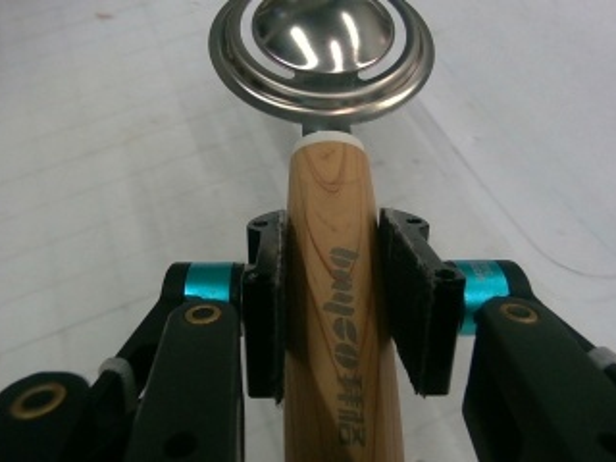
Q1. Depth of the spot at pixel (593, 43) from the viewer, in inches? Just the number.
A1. 8.3

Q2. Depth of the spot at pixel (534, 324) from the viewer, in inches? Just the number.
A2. 2.6

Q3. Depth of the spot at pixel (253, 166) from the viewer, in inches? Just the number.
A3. 7.1

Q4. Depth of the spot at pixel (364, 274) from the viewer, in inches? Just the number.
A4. 3.2

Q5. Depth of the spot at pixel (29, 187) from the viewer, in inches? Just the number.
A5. 7.0

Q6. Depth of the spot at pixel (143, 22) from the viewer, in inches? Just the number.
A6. 9.0

